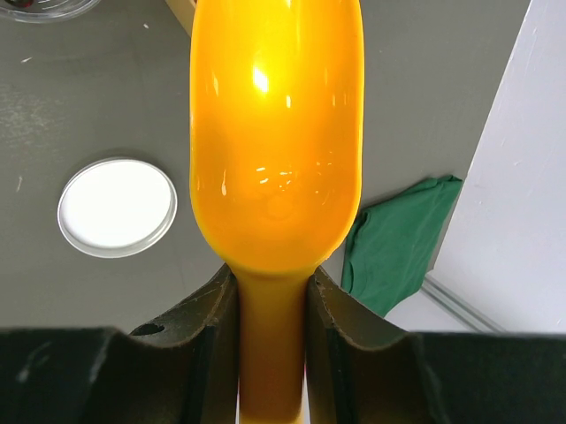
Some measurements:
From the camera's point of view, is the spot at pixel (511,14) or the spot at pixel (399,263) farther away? The spot at pixel (399,263)
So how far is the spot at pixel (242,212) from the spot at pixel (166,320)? 38 mm
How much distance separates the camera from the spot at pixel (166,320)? 80 mm
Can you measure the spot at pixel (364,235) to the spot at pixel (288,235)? 381 mm
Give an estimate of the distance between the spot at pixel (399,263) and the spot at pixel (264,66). 530 mm
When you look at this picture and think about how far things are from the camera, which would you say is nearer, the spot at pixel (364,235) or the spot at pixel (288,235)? The spot at pixel (288,235)
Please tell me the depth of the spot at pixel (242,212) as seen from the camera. 105 mm
